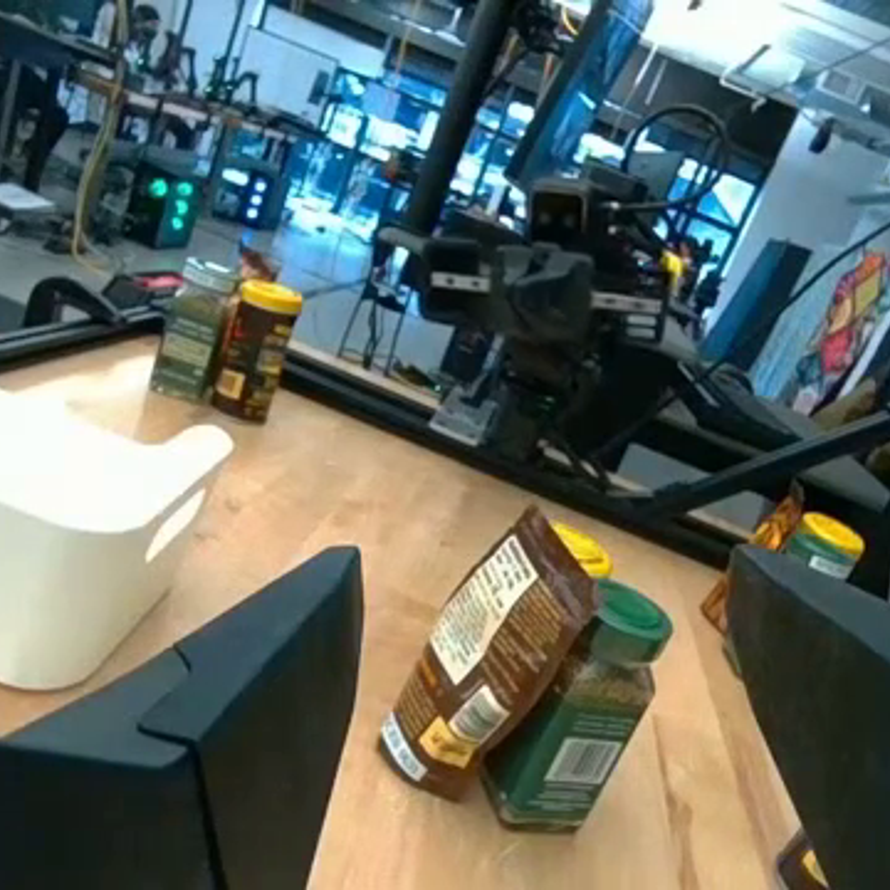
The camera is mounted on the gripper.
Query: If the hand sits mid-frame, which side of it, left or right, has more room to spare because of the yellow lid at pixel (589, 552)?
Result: Left.
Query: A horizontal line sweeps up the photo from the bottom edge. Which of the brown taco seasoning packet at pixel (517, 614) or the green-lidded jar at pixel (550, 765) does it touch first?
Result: The green-lidded jar.
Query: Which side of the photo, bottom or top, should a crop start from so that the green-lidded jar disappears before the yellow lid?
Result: Bottom.
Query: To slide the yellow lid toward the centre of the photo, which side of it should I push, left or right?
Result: Right.
